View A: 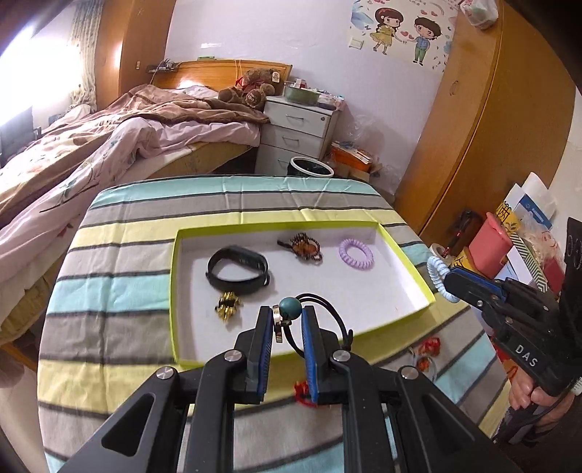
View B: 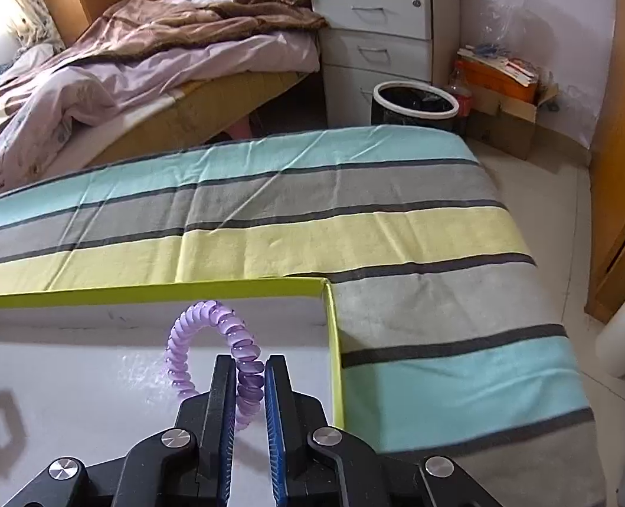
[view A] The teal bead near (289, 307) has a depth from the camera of 12.1 cm.
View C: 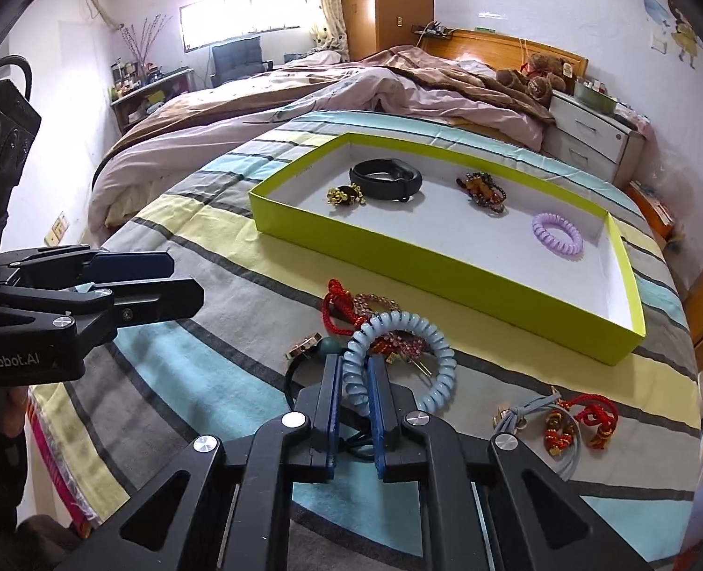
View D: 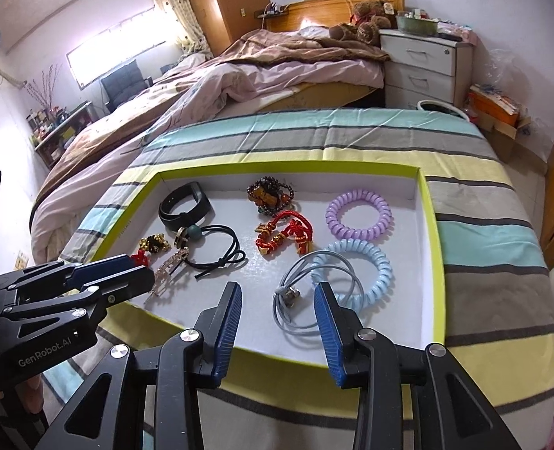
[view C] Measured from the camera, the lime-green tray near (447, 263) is 14.3 cm away.
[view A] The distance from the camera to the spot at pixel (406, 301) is 26.1 cm.
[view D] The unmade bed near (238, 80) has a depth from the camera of 73.2 cm.
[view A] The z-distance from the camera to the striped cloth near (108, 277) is 19.2 cm.
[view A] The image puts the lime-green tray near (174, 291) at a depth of 18.1 cm.
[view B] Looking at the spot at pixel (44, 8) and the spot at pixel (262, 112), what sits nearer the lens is the spot at pixel (262, 112).
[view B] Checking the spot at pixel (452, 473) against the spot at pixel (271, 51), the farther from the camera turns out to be the spot at pixel (271, 51).
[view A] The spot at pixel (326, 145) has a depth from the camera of 125.3 cm.
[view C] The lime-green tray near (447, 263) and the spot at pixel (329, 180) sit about 16.5 cm from each other.
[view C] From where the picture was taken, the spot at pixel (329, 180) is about 26.2 cm away.
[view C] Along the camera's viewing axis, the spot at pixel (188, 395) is 12.6 cm out.
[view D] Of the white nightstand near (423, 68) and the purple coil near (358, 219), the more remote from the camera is the white nightstand.
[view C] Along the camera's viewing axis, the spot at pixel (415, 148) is 25.6 cm out.
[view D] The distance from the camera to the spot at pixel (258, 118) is 35.8 cm.
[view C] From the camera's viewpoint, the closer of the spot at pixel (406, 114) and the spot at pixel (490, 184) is the spot at pixel (490, 184).
